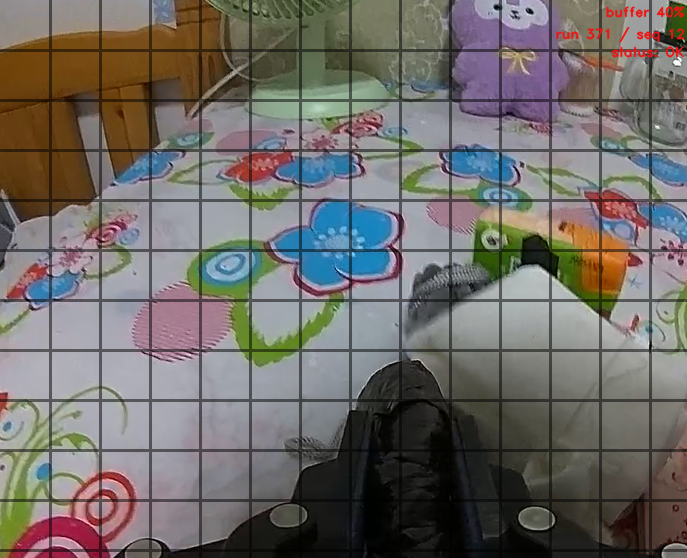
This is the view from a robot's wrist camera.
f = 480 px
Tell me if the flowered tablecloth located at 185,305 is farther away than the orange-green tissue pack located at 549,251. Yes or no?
Yes.
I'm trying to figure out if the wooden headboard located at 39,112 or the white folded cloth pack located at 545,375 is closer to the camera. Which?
white folded cloth pack
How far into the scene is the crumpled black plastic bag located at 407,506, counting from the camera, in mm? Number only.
90
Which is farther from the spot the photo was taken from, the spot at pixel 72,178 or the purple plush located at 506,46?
spot at pixel 72,178
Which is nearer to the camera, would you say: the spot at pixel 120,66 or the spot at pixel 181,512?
spot at pixel 181,512
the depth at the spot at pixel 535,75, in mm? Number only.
480
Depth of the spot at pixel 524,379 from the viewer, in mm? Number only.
134
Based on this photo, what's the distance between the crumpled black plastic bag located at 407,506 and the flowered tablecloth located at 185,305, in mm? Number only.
193
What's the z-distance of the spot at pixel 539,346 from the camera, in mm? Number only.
142
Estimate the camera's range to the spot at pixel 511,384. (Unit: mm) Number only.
135
